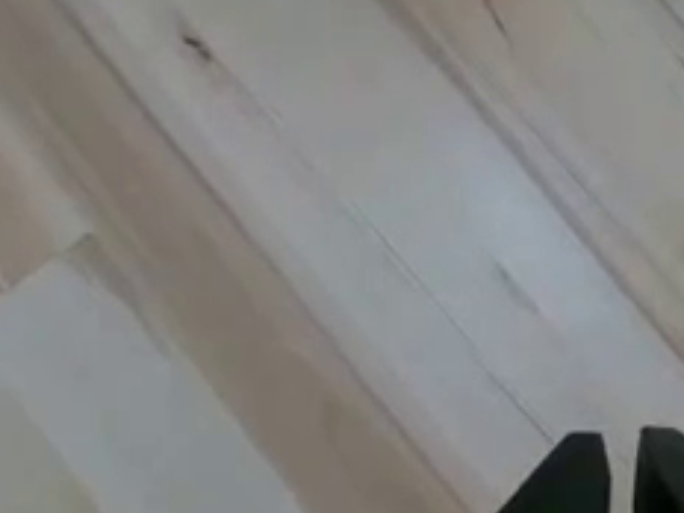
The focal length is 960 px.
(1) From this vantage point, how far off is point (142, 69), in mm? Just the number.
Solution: 314
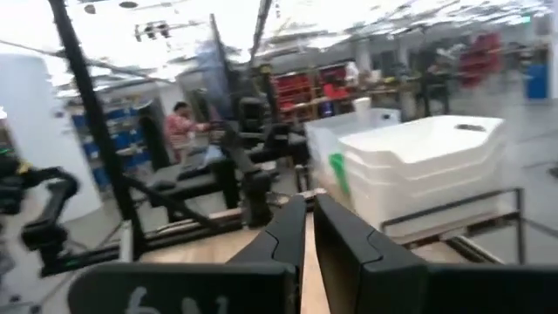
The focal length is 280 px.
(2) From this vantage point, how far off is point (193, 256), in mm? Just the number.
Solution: 757
